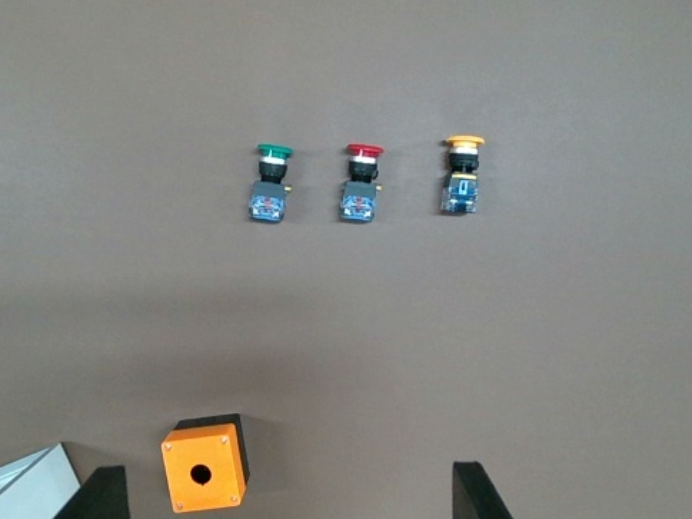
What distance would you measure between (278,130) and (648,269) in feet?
1.399

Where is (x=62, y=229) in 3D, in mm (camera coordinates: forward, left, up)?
(599, 314, 33)

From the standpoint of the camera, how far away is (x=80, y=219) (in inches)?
23.56

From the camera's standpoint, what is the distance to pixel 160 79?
23.07 inches

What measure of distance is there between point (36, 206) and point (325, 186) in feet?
1.049

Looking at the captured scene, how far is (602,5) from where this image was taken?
1.908 feet

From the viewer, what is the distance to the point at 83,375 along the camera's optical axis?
2.015ft

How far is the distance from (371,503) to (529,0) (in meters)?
0.574

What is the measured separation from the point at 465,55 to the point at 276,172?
0.762 ft

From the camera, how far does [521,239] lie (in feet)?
1.980

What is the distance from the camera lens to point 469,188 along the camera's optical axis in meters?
0.568

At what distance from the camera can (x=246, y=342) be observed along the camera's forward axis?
0.612 metres

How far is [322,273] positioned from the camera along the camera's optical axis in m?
0.606

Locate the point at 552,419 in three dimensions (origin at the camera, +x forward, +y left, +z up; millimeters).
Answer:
(621, -231, -180)

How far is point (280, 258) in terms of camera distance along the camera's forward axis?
0.604m

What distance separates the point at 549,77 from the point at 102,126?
0.479 metres

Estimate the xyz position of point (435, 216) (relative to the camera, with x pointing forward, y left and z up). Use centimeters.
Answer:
(60.1, -9.6, 4.6)

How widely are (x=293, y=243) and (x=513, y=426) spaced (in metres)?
0.320
